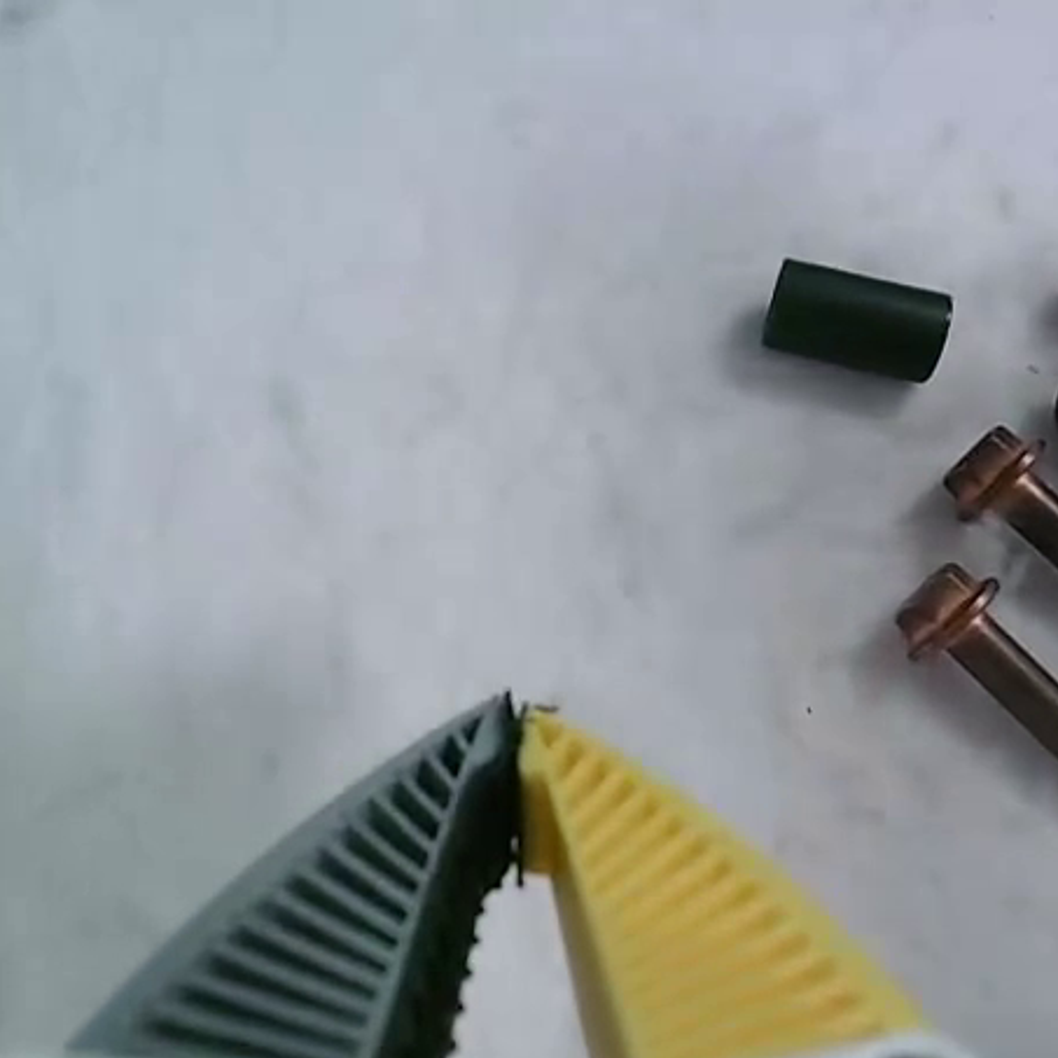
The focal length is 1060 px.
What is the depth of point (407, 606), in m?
0.18
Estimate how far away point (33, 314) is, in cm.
19.6
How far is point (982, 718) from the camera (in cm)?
18.0
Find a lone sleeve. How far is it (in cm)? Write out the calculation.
Location: (855, 318)
Endpoints: (771, 303), (944, 342)
Size in pixels = √((944 - 771)² + (342 - 303)²) = 177 px
True size ≈ 3.1 cm
Depth = focal length · true size / size in pixels = 1060 · 3.1 / 177 = 18.6 cm
